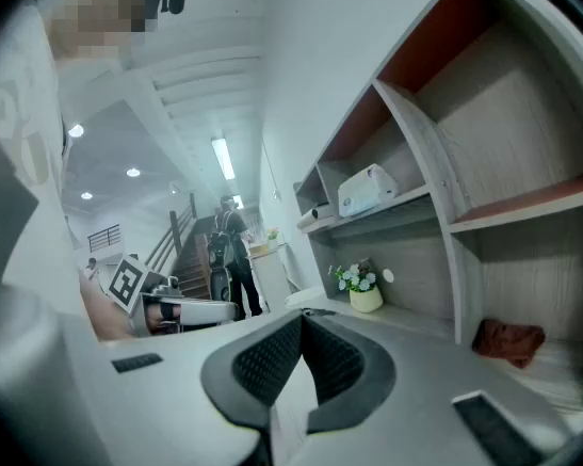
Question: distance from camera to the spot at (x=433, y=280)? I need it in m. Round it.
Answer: Estimated at 0.32 metres.

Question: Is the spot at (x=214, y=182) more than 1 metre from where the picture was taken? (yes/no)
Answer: yes

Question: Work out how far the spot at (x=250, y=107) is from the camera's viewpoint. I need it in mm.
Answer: Looks like 1753 millimetres.

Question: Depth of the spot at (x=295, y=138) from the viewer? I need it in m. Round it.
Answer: That's 0.94 metres.

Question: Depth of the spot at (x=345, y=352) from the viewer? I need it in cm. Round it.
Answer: 6 centimetres from the camera.

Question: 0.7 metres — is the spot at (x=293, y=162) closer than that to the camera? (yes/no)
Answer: no

